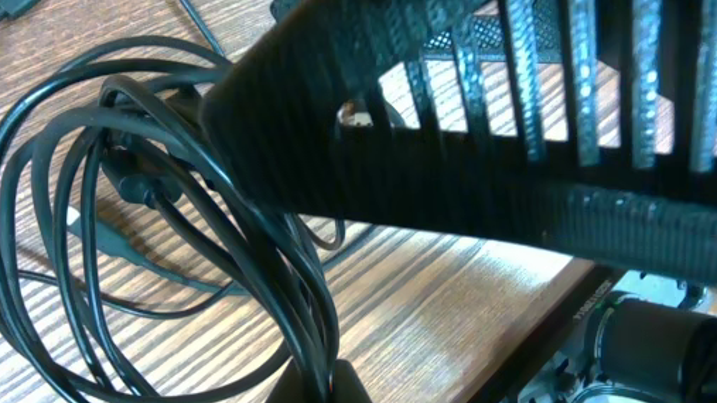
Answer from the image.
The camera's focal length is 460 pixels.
(1) Between the spot at column 361, row 226 and the spot at column 40, row 53, which is at greater depth? Use a full sentence.
Solution: Between the spot at column 361, row 226 and the spot at column 40, row 53, the greater distance from the camera belongs to the spot at column 361, row 226.
(2) From the camera, how far is the spot at column 171, row 249? No need to be exact. Use a full sentence.
Solution: The distance between the lens and the spot at column 171, row 249 is 21 cm.
(3) distance the spot at column 122, row 3 and the spot at column 284, row 263
No need to be exact. Use a full sentence.
Solution: The vector from the spot at column 122, row 3 to the spot at column 284, row 263 has a length of 18 cm.
(4) Am I right that the spot at column 649, row 398 is closer to the camera than the spot at column 64, row 150, or not? Yes or no?
Solution: No
